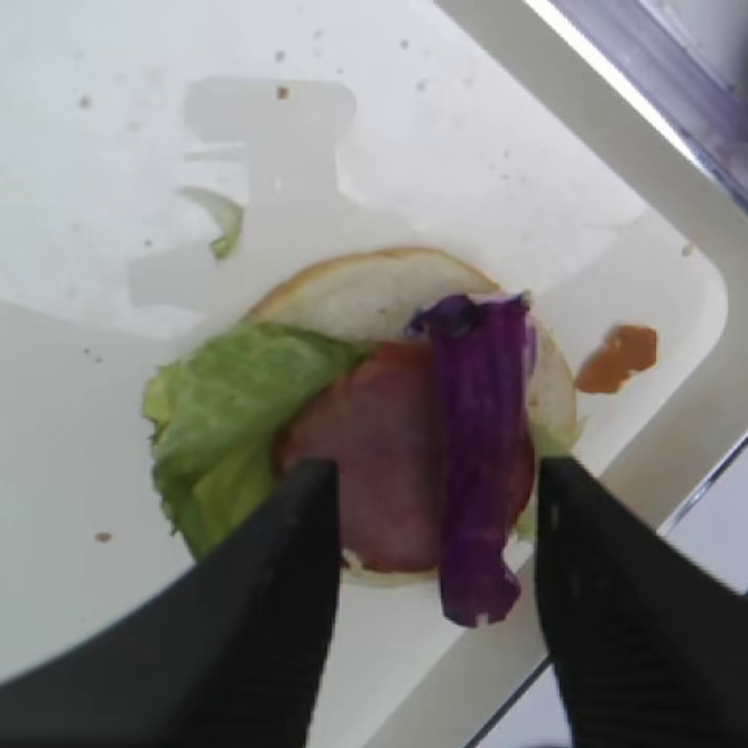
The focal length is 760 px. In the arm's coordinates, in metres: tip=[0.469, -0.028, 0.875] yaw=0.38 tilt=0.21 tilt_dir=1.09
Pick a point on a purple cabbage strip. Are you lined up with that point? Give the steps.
Purple cabbage strip: at (483, 342)
Going straight down, the gripper lands at: (400, 405)
Gap right in the picture ≈ 0.017 m
Gap up in the picture ≈ 0.016 m
Picture right, in the arm's axes = (cos(yaw), sin(yaw)) = (cos(0.38), sin(0.38)) = (0.929, 0.371)
Picture up, in the arm's axes = (-sin(yaw), cos(yaw)) = (-0.371, 0.929)
Move = gap right · picture right + gap up · picture up = 0.017 · (0.929, 0.371) + 0.016 · (-0.371, 0.929) = (0.010, 0.021) m
New position = tip + move = (0.469, -0.028) + (0.010, 0.021) = (0.479, -0.007) m
Distance to move = √(0.010² + 0.021²) = 0.023 m
Lined up (within 0.02 m)? 0.023 ≥ 0.02, so no
